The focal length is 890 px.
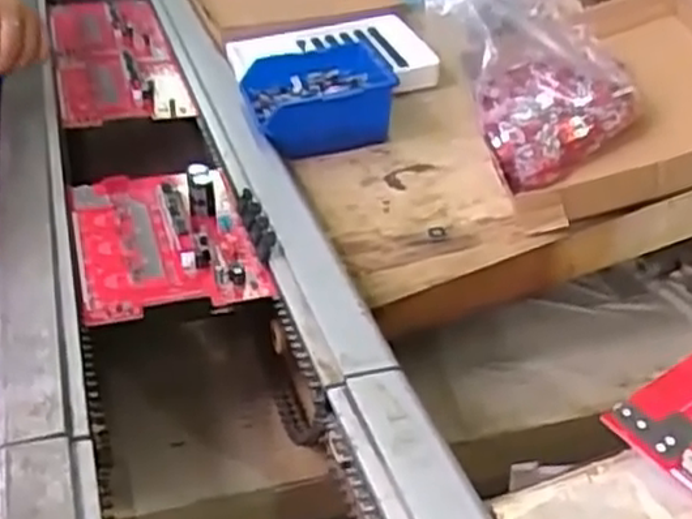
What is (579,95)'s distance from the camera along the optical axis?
75.3 cm

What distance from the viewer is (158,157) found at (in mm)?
923

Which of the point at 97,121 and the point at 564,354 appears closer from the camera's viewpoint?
the point at 564,354

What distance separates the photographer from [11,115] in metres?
0.864

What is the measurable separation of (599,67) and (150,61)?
0.523 meters

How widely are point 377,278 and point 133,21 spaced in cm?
60.0

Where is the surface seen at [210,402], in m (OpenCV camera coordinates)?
(-0.103, 0.110, 0.682)

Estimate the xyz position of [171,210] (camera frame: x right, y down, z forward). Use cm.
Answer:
(-13.7, -3.9, 70.6)

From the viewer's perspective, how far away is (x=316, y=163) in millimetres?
811

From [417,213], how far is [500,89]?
0.505ft

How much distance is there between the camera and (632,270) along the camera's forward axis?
0.807 meters

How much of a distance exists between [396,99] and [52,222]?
1.204ft

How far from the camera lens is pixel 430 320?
655mm

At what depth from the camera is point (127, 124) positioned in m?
0.917

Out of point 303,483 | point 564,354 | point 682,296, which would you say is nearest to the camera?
point 303,483

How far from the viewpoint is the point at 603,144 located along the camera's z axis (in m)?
0.738

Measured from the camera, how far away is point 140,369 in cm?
69.7

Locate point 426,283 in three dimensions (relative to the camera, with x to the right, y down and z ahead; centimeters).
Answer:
(5.9, 1.8, 64.9)

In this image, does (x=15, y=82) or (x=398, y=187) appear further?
(x=15, y=82)

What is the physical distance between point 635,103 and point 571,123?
0.208 feet

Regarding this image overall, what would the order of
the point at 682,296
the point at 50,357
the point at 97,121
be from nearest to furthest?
the point at 50,357
the point at 682,296
the point at 97,121

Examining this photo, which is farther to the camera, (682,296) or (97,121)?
(97,121)

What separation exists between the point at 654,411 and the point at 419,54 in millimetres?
636
